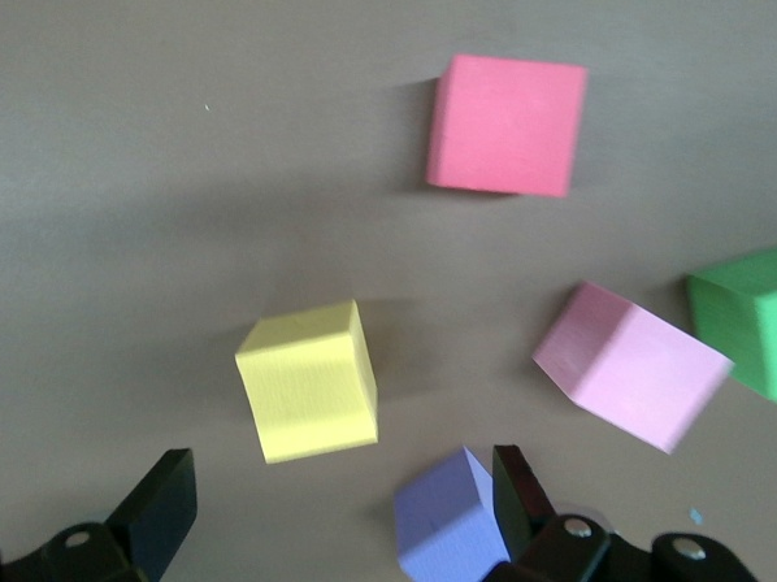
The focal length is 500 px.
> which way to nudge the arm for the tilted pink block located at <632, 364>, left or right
right
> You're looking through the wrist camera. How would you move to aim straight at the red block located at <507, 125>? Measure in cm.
7.1 right, then 11.9 up
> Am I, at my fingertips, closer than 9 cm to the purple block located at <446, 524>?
No.
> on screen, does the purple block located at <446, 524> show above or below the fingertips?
Below.
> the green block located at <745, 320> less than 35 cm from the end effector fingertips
Yes.
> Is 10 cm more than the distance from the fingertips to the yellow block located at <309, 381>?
Yes.
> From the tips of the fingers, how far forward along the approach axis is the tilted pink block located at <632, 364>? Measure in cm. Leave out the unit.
9.4
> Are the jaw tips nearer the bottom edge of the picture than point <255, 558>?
No.
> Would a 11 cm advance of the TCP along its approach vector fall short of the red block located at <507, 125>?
No.
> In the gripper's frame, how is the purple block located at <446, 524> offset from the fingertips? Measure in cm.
5.1 right, then 9.5 down, then 10.7 forward
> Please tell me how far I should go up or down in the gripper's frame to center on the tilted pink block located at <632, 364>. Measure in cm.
0.1 up
